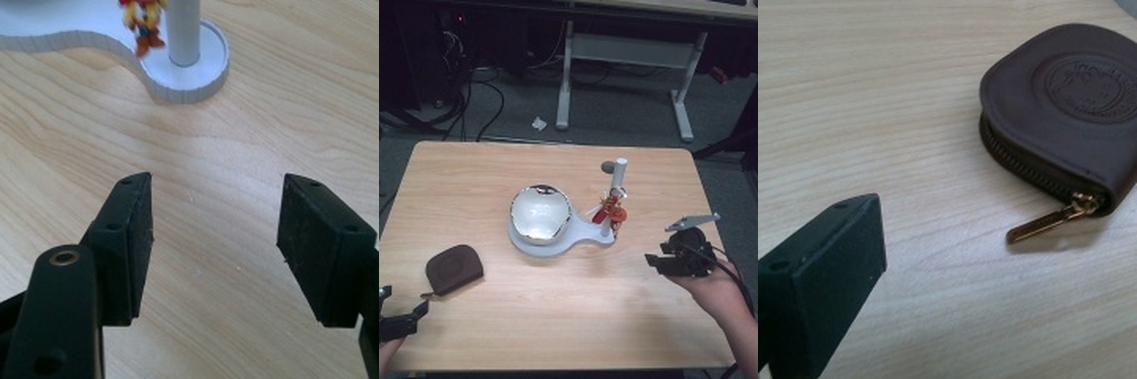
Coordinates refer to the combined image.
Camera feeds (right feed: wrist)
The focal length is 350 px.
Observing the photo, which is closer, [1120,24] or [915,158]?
[915,158]

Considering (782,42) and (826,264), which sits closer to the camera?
(826,264)

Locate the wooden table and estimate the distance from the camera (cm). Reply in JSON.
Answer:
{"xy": [826, 103], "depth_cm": 19.1}

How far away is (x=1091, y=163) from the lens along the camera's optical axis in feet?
0.438

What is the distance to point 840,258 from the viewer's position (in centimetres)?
7.6

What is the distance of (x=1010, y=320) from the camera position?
12.4 cm

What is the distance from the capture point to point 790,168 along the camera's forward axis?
6.54 inches

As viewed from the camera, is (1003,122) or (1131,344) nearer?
(1131,344)

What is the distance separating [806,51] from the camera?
0.215 metres

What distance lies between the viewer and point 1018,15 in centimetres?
24.7

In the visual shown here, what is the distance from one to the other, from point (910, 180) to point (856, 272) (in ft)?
0.269

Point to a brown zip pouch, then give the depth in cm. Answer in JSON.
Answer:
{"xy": [1091, 103], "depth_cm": 15.2}

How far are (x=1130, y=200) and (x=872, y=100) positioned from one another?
141mm

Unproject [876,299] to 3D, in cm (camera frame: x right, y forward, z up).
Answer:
(-2.5, 13.1, -4.0)

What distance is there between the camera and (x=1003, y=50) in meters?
0.221

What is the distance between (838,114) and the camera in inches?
7.33

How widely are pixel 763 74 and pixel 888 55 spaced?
6.6 cm

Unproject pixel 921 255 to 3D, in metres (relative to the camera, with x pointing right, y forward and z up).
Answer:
(-0.010, 0.141, -0.026)

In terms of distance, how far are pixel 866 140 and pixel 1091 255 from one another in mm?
117
